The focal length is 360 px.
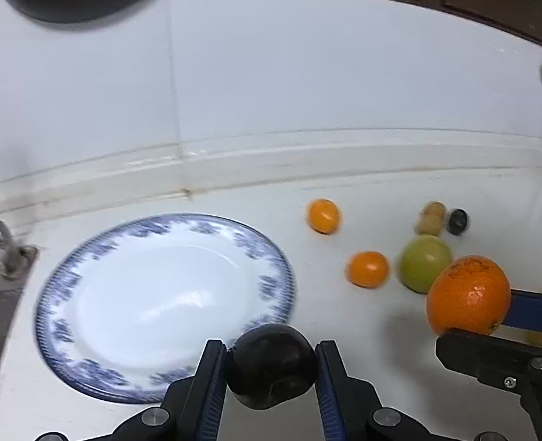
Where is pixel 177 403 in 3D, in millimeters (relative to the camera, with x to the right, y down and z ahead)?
(-24, 47, 81)

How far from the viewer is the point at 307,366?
0.107m

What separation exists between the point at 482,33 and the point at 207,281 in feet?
1.718

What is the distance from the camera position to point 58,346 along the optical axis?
0.217 m

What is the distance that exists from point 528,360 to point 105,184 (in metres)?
0.434

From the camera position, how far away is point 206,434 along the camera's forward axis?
0.075 meters

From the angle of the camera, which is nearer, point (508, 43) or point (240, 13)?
point (240, 13)

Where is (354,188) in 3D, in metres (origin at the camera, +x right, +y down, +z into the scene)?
(0.107, -0.042, 0.447)

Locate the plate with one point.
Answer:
(89,295)

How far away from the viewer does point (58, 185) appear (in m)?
0.384

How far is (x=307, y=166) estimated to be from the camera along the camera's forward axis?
0.460 meters

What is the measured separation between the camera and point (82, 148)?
15.08 inches

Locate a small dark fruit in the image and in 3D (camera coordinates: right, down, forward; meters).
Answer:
[272, 375], at (0.000, 0.048, 0.103)

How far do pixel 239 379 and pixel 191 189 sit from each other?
35.4 cm

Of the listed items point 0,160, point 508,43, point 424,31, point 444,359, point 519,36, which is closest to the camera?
point 444,359

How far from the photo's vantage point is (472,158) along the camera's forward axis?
0.521 meters

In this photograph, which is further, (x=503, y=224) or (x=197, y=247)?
(x=503, y=224)

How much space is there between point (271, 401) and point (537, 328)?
132mm

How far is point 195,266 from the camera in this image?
0.308m
